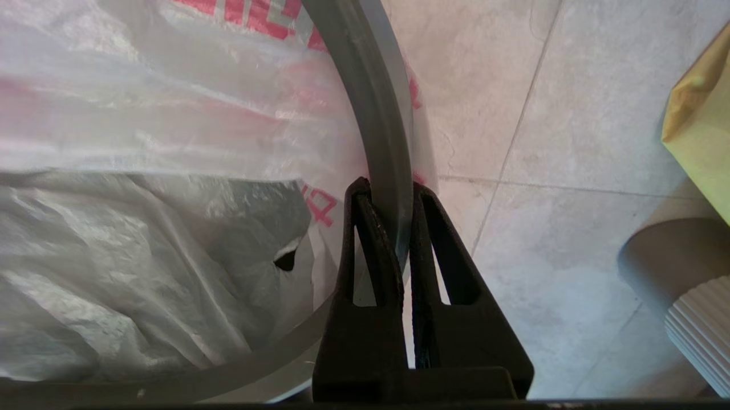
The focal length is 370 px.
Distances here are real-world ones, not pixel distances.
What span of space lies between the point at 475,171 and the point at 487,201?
4.9 cm

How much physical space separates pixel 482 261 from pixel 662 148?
24.8 cm

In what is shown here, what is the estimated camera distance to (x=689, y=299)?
40.8 cm

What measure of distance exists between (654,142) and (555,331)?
0.338m

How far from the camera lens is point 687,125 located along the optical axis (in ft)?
1.215

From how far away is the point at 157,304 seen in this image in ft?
0.650

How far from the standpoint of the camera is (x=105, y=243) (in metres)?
0.198

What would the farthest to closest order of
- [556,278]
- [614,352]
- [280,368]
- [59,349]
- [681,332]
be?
[614,352] > [556,278] > [681,332] > [59,349] > [280,368]

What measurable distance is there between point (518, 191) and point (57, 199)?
0.433 m

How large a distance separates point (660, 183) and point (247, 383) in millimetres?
517

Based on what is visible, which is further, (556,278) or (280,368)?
(556,278)

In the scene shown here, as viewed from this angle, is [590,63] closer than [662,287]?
Yes

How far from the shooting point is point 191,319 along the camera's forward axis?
19.7cm

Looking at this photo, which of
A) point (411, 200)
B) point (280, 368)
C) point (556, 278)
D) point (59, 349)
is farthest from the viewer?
point (556, 278)

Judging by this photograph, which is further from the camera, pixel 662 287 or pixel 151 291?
pixel 662 287

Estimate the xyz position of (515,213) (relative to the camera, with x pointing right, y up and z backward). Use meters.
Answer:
(0.188, -0.007, -0.465)

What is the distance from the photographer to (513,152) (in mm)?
417

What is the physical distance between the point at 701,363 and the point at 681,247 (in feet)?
0.434

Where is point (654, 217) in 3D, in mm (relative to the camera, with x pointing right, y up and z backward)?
(379, -13, -478)

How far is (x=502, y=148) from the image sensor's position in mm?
414

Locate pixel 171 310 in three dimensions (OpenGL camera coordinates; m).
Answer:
(-0.106, -0.056, -0.198)

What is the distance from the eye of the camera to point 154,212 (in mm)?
204

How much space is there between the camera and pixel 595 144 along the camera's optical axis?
1.362 ft
